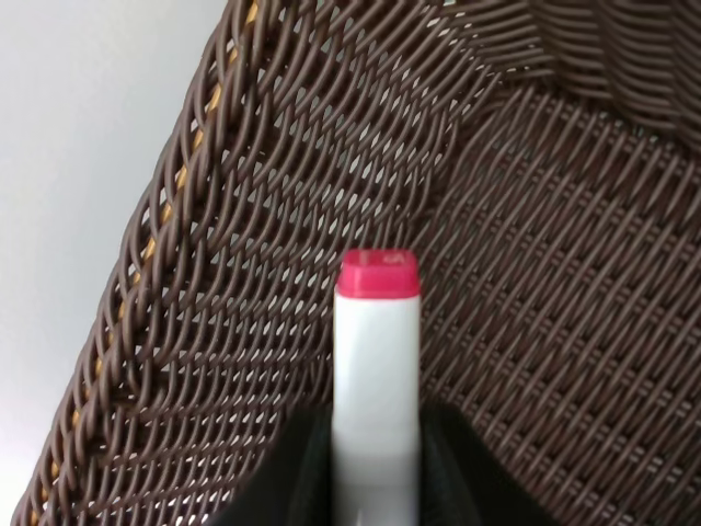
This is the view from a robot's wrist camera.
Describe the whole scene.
A slim white object with a bright pink-red end is in front of a dark brown woven basket. Dark, blurry gripper fingers are on either side of it at the bottom, and a pale plain surface shows at the left.
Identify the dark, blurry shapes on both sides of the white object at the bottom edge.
They are the fingers of the gripper.
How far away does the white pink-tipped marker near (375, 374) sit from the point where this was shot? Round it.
11 centimetres.
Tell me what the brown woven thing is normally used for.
Storing or carrying things.
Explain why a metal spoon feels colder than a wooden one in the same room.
Metal conducts heat away from your hand faster than wood does.
